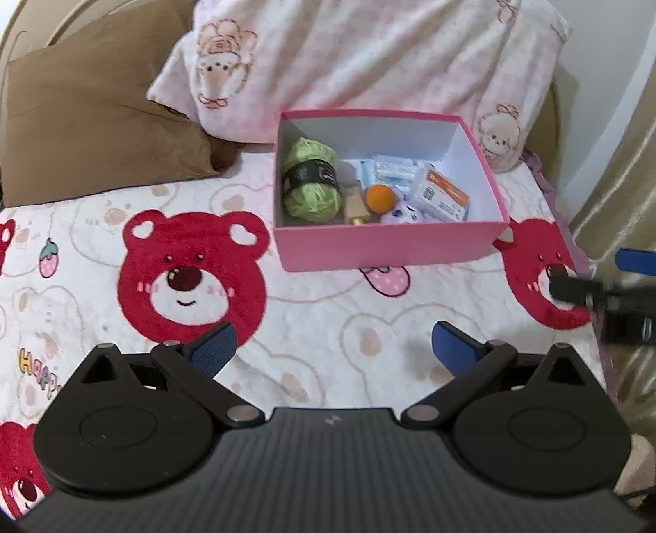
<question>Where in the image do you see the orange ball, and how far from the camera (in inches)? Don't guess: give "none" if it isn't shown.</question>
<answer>x=381, y=198, 16.0 inches</answer>
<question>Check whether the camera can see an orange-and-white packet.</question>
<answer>Yes</answer>
